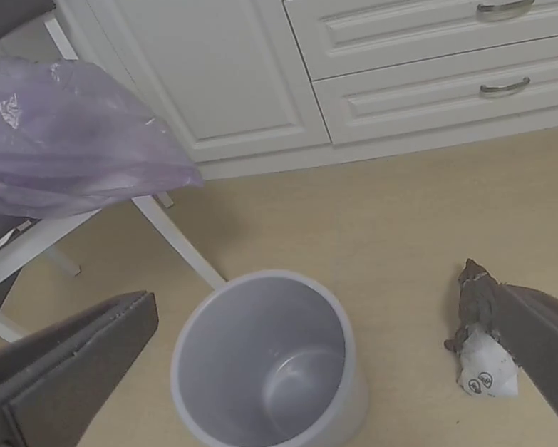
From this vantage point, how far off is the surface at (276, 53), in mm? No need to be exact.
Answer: 672 mm
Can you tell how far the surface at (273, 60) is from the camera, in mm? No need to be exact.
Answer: 686 mm
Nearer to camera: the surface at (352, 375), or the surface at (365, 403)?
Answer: the surface at (352, 375)
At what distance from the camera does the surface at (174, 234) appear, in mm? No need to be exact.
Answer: 635 mm
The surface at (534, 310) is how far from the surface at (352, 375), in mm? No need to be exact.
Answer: 344 mm
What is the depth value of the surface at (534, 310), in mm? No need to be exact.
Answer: 78 mm
